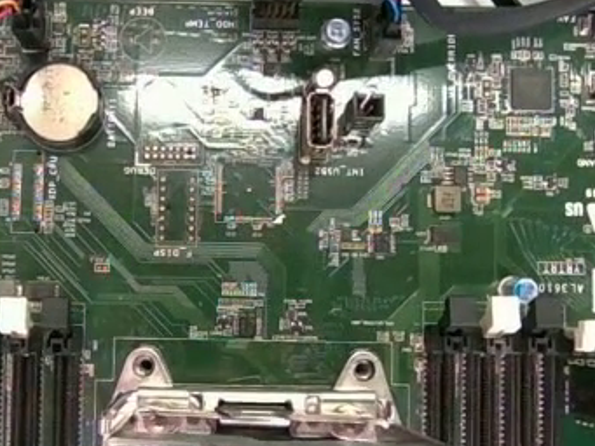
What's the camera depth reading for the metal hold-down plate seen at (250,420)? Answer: Looks like 6.6 inches.
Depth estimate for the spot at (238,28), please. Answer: It's roughly 7.3 inches from the lens.
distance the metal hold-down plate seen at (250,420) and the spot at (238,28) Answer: About 4.0 inches apart.
